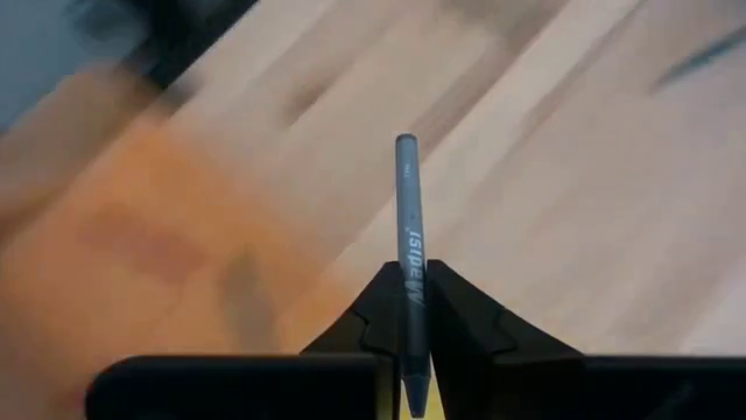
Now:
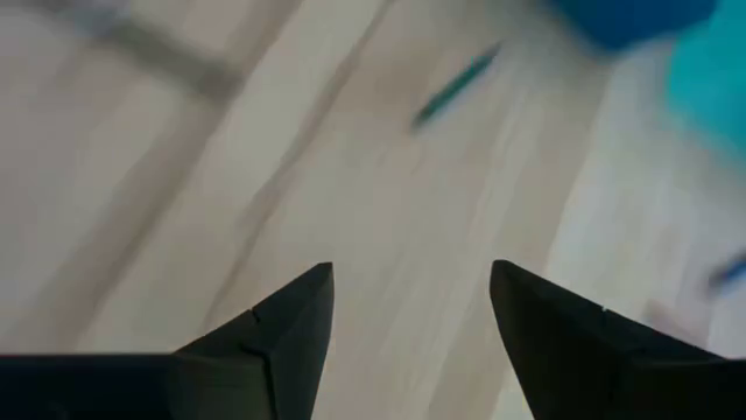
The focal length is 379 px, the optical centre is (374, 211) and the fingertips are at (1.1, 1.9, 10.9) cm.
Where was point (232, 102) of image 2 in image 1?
[529, 47]
